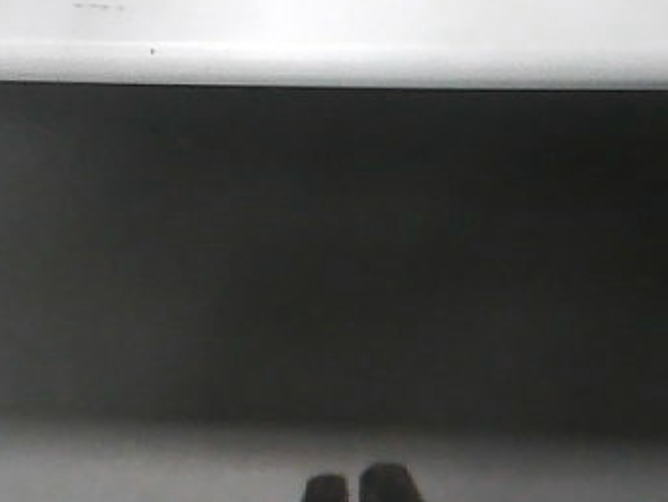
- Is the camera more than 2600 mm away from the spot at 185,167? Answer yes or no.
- No
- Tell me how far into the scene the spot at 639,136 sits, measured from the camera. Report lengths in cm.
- Roughly 114 cm
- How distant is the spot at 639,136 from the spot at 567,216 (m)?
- Roughly 0.13 m
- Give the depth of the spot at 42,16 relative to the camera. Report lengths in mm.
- Roughly 402 mm
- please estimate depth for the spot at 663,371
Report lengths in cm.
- Roughly 106 cm
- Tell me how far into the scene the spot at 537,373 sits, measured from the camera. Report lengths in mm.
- Roughly 1072 mm
